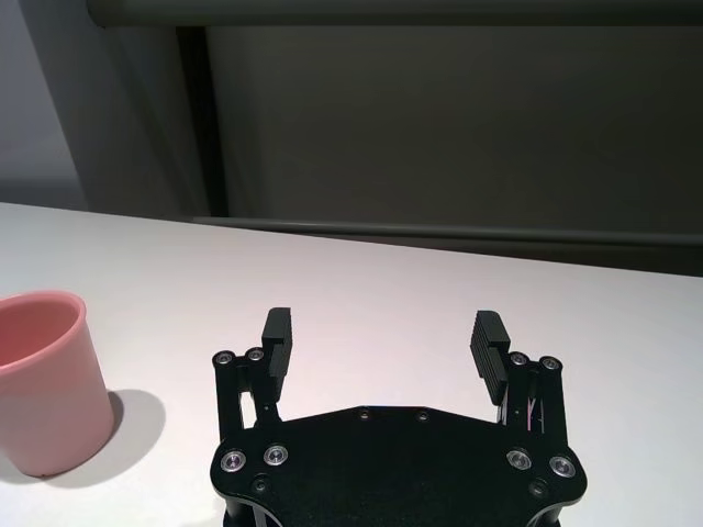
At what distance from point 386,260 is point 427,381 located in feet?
0.549

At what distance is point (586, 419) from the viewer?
0.272 metres

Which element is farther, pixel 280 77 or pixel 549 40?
pixel 280 77

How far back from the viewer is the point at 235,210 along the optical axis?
99.7cm

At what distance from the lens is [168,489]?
0.232 metres

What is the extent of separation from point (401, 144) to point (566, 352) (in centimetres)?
61.9

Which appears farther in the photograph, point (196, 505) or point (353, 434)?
point (196, 505)

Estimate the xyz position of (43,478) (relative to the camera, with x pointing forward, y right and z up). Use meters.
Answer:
(0.236, -0.171, -0.116)

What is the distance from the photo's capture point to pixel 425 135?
843 mm

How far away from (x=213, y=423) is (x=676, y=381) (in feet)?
1.037

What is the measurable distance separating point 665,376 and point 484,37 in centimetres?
64.7

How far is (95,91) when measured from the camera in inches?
24.00

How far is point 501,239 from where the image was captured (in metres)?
0.764

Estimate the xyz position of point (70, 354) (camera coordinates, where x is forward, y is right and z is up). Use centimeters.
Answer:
(21.4, -14.2, -4.3)

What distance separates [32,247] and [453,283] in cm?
44.9

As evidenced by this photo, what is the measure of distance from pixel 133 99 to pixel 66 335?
0.620 m

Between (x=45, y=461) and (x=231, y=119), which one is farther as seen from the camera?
(x=231, y=119)

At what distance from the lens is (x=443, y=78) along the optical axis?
0.786 m

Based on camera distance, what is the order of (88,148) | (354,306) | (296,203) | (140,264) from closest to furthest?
(354,306), (140,264), (88,148), (296,203)

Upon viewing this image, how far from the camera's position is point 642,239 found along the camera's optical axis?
2.387 ft

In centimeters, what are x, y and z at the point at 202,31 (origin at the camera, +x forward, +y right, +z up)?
(82.8, -29.2, 45.7)

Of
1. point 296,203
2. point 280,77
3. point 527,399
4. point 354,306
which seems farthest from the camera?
point 296,203

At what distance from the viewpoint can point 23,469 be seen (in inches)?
9.23
